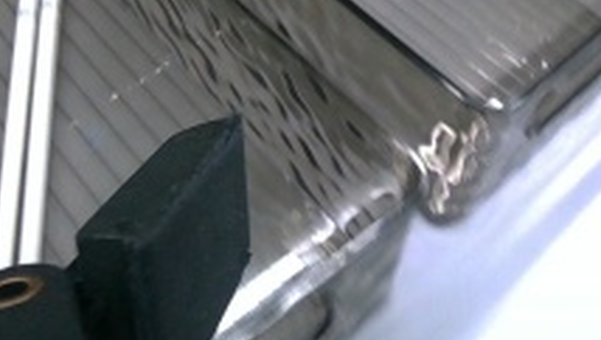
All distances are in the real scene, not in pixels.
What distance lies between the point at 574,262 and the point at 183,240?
7.38 inches

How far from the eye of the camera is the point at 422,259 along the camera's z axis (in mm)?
225

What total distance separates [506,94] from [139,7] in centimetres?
16.6

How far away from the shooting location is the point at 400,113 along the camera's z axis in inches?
7.89

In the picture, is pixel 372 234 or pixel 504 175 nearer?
pixel 372 234

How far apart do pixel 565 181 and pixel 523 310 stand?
0.06 meters

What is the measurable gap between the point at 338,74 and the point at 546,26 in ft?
0.43

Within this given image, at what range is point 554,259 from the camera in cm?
22.2

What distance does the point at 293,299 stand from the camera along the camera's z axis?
0.470 feet

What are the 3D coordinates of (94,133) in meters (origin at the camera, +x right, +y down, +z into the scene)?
(-0.080, -0.015, 0.254)

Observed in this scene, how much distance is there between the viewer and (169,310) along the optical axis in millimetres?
75

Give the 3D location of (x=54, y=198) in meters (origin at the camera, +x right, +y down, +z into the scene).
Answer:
(-0.088, 0.009, 0.240)

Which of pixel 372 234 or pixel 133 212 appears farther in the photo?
pixel 372 234

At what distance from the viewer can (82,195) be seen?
241 millimetres

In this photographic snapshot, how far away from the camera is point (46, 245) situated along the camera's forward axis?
231 mm

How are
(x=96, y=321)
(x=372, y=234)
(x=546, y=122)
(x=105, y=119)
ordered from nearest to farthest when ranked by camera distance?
(x=96, y=321), (x=372, y=234), (x=546, y=122), (x=105, y=119)

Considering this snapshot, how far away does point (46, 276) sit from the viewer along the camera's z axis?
0.07 meters

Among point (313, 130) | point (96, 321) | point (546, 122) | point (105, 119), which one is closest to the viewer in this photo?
point (96, 321)

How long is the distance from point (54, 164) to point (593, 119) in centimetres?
22.2

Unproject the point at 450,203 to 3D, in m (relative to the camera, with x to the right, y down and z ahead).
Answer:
(0.055, 0.012, 0.218)

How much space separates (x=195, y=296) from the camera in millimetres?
82

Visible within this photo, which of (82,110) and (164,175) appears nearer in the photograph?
(164,175)

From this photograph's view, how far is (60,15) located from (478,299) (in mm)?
218
